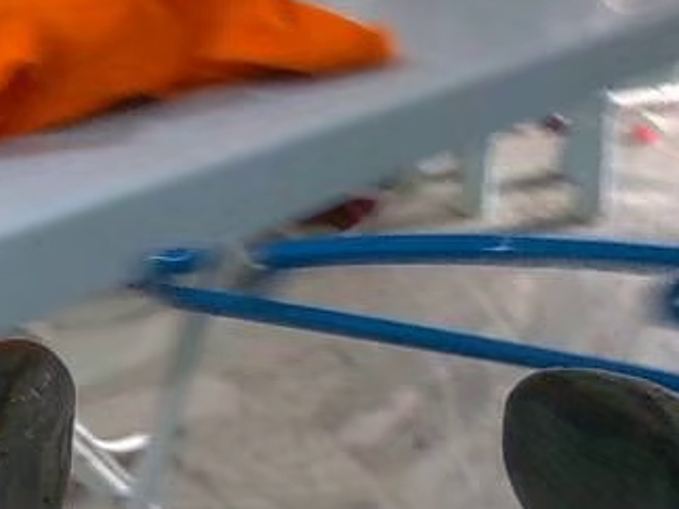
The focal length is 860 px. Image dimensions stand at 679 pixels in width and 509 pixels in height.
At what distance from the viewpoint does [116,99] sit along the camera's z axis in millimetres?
455

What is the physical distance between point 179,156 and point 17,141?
86 millimetres

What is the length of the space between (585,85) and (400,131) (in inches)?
6.28

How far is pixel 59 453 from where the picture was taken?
92 mm

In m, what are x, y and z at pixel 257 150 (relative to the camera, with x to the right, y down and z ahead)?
(-0.038, -0.047, 0.397)

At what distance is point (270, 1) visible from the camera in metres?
0.47

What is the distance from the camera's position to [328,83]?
0.48m

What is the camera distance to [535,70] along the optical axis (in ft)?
1.71

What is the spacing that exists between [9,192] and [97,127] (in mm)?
79

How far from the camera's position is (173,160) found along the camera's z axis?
38.4cm

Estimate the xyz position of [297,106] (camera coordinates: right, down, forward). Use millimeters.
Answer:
(-22, -75, 447)

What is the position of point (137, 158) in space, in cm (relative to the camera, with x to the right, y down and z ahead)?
(-9.1, -4.3, 38.7)

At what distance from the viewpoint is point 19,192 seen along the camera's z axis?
14.02 inches

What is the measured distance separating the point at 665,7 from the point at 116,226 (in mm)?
420

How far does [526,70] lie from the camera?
516 mm

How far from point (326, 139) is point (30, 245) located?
0.16 meters

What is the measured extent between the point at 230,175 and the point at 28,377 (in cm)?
30.7

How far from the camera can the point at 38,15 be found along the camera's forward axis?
1.330ft
